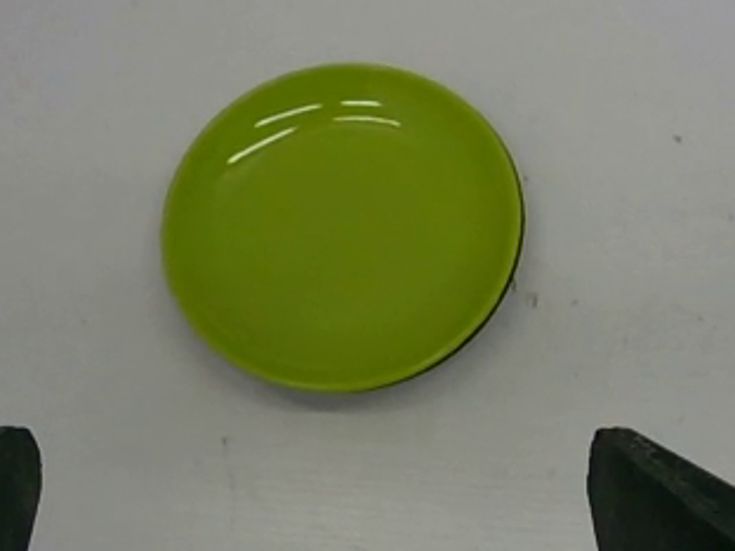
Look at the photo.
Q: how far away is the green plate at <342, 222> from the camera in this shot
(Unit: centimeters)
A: Approximately 39.9 cm.
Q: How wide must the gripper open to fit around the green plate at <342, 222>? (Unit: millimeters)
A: Around 152 mm across.
